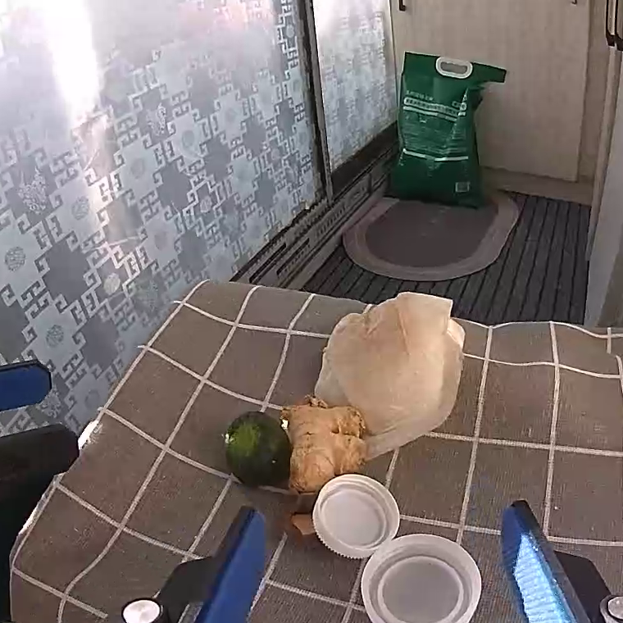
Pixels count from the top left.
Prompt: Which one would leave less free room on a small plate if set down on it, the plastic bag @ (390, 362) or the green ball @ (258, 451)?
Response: The plastic bag

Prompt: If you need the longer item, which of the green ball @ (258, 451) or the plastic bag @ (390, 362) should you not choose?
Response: The green ball

